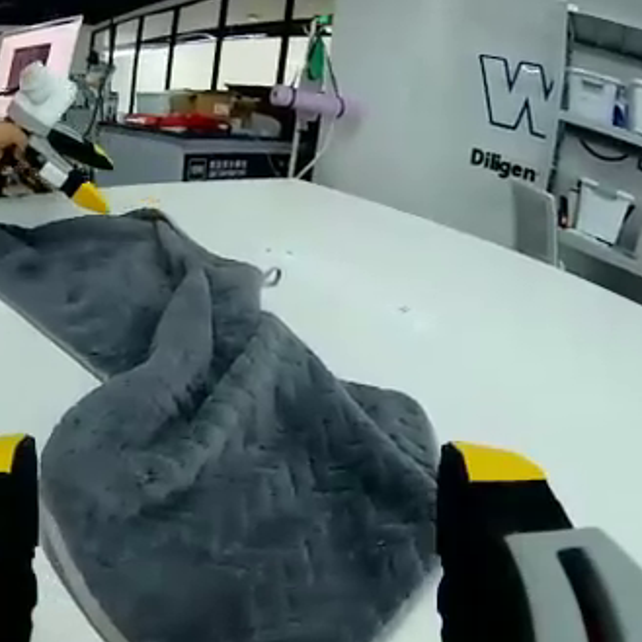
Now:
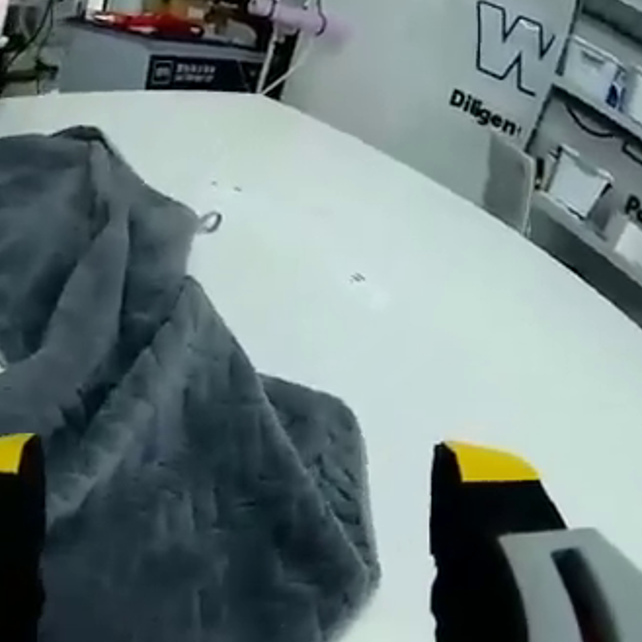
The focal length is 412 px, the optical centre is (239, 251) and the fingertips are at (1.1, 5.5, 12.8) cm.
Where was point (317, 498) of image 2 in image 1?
[399, 455]
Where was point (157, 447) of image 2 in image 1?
[256, 432]
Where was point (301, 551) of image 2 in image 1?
[390, 494]
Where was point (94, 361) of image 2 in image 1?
[195, 369]
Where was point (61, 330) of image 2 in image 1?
[162, 349]
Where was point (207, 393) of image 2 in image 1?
[294, 391]
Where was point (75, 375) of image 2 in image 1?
[180, 377]
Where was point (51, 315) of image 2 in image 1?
[151, 341]
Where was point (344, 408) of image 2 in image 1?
[410, 399]
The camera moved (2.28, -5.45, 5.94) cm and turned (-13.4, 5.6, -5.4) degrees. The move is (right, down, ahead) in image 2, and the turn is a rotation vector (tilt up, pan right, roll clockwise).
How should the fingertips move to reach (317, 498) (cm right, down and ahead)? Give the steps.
Match in image 1: (399, 455)
Lens distortion: significant, but it mostly cancels in the depth
Without the rotation = (399, 455) rotated by (13.4, -5.6, 5.4) degrees = (330, 352)
Disparity in y = 352 − 498 = -146 px
Pixels from centre = 352 − 251 = 101 px
Depth = (focal length × move down − pixels from centre × move ahead) / disparity = (412 × (-5.45) − 101 × 5.94) / (-146) = (-2245.4 − 599.94) / (-146) = -2845.34 / (-146) = 19.5 cm
Right of the camera ≈ 4.3 cm
Down from the camera ≈ 13.7 cm
Offset = (right, down, depth) − fingertips = (4.3, 13.7, 19.5) − (1.1, 5.5, 12.8) = (3.2, 8.2, 6.7) cm
If I closed now, would that point be between the fingertips? no
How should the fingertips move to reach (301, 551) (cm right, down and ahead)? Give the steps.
Match in image 1: (390, 494)
Lens distortion: too large to triangulate
Depth by eye ≈ 16.7 cm
Right of the camera ≈ 3.1 cm
Down from the camera ≈ 15.3 cm
Offset = (right, down, depth) − fingertips = (3.1, 15.3, 16.7) − (1.1, 5.5, 12.8) = (2.0, 9.8, 3.9) cm
If I closed now, would that point be between the fingertips? no
